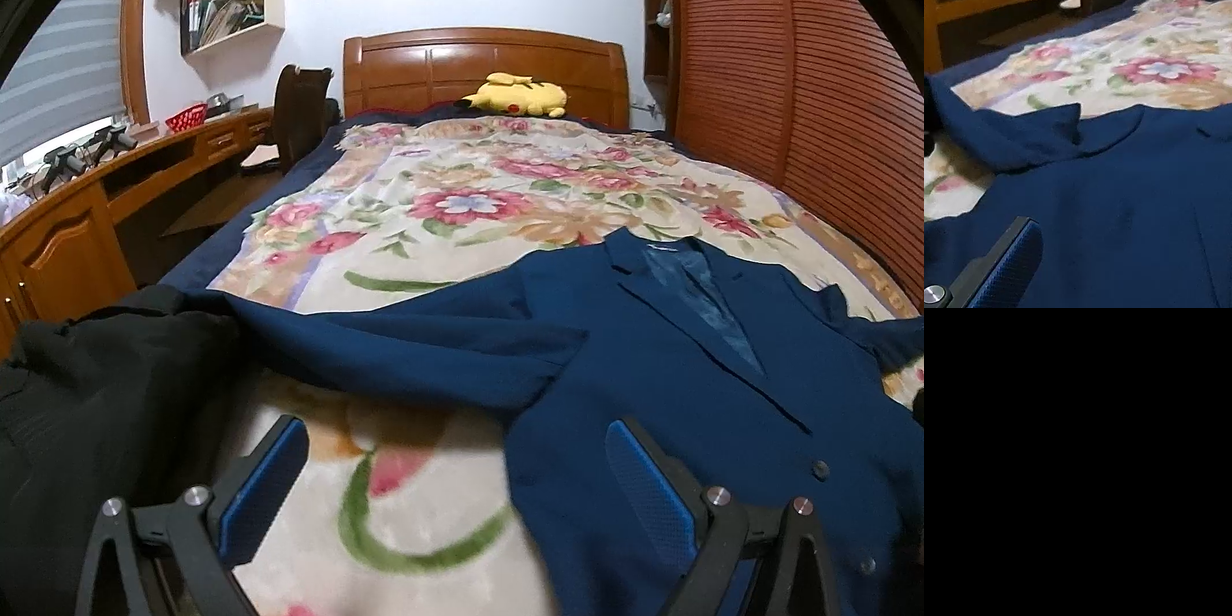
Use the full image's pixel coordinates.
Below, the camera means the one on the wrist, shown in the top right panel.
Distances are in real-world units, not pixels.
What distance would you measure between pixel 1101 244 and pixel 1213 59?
615 mm

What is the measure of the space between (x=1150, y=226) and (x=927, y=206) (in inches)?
9.82

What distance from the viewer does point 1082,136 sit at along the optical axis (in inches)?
16.88

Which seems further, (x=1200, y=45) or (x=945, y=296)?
(x=1200, y=45)

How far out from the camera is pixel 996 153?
0.382 meters

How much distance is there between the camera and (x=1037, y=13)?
174.8cm

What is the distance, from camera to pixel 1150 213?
308mm

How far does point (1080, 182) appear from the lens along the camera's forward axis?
0.339m

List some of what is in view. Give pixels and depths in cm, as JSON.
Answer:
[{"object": "navy blue suit jacket", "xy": [1140, 255], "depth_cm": 26.6}]

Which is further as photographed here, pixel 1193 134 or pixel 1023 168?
pixel 1193 134

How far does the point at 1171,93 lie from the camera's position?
567 mm

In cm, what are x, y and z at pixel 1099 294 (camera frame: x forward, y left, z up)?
(23.7, -1.0, -9.9)

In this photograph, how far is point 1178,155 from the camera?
0.388 m

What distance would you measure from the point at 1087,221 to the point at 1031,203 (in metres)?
0.057

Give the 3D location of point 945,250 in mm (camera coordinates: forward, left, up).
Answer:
(266, 112, -78)

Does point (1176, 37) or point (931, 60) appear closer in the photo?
point (1176, 37)

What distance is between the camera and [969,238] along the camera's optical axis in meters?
0.293

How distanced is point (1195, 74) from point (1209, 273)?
0.502 m
